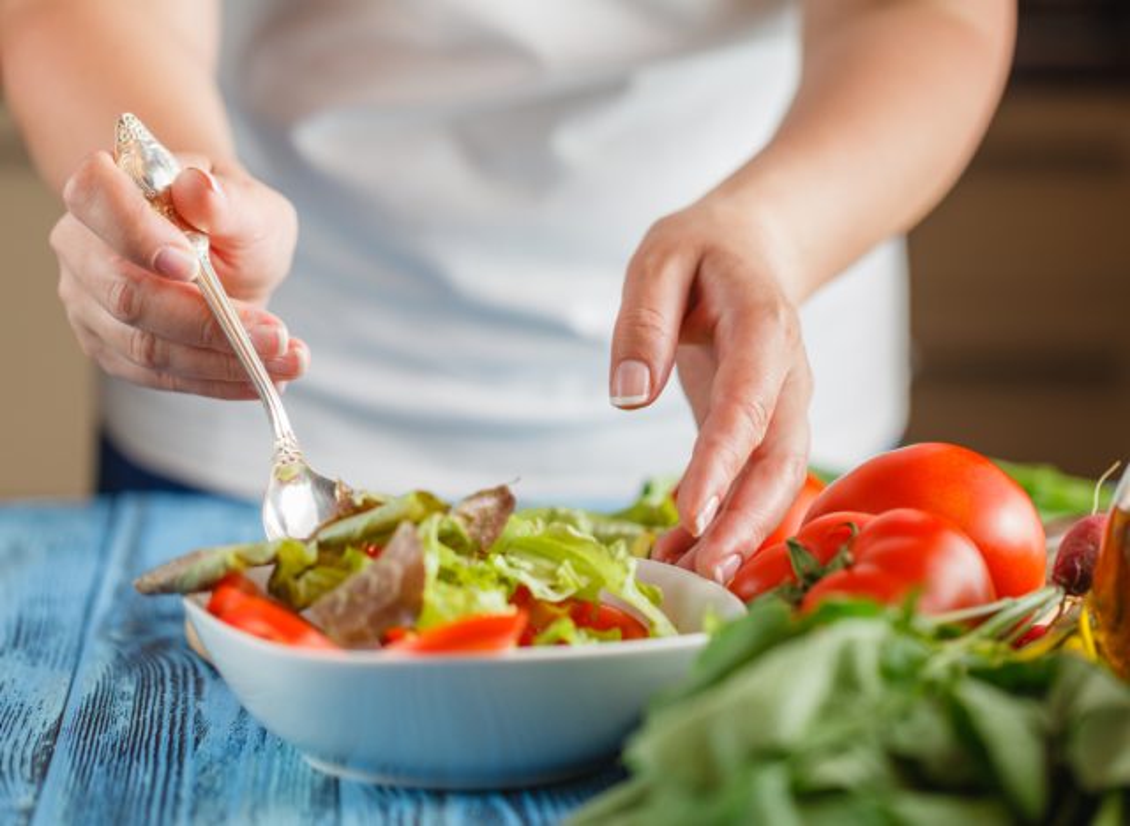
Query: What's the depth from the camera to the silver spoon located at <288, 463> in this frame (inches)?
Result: Approximately 39.8 in
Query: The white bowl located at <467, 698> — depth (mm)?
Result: Approximately 784 mm
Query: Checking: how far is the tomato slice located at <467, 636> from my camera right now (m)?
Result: Approximately 0.796 m
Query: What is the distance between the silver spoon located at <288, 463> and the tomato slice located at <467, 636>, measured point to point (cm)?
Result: Approximately 23.6 cm
